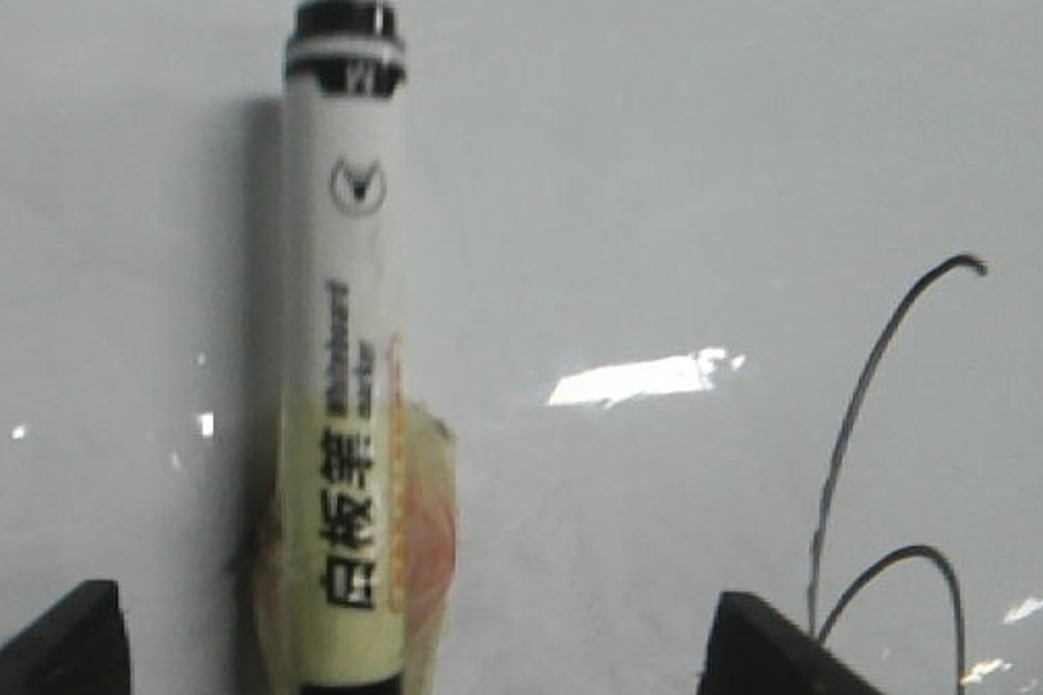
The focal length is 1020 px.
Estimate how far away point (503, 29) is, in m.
0.14
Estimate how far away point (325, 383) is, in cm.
11.7
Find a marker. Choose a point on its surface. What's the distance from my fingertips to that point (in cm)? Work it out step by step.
Where the fingertips would meet: at (419, 658), depth ≈ 11.6 cm
Marker: at (342, 429), depth ≈ 11.7 cm
Ahead = object depth − fingertip depth = 11.7 − 11.6 = 0.1 cm
Right of the fingertips ≈ -0.9 cm
Down from the fingertips ≈ -2.6 cm
Straight-line distance = √(ahead² + right² + down²) = √(0.1² + (-0.9)² + (-2.6)²) = 2.8 cm
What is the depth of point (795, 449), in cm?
16.1
